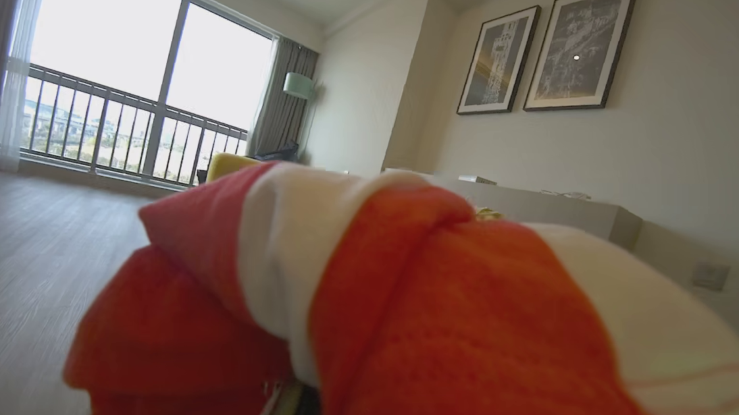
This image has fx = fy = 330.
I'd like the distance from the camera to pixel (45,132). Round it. Its depth is about 2.7 m.
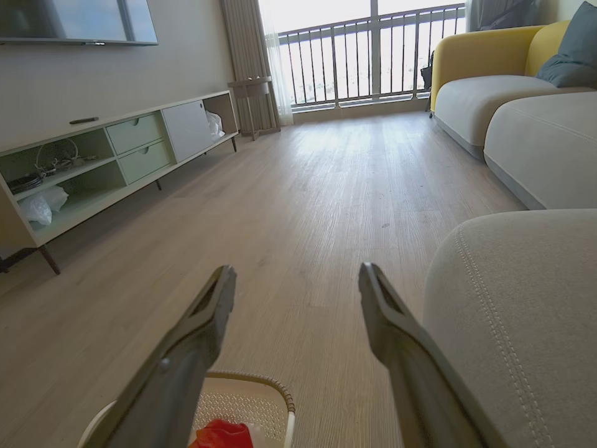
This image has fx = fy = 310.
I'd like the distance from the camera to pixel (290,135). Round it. Its depth is about 2.9 m.
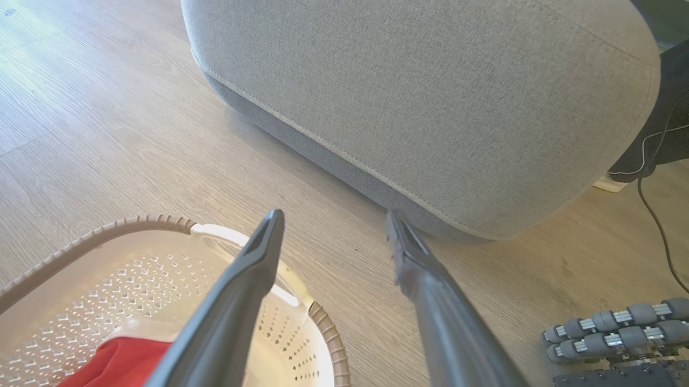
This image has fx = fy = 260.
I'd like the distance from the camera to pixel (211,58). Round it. Its depth is about 0.4 m.
